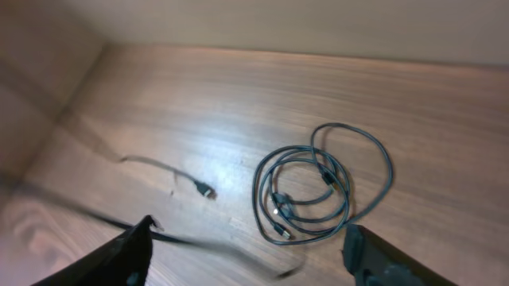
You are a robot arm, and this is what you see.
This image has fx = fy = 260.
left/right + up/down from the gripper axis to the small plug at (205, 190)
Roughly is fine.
Left by 10cm, down by 23cm

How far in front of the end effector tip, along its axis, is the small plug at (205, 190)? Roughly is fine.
About 36cm

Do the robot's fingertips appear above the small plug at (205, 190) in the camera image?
No

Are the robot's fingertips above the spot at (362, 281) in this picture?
Yes

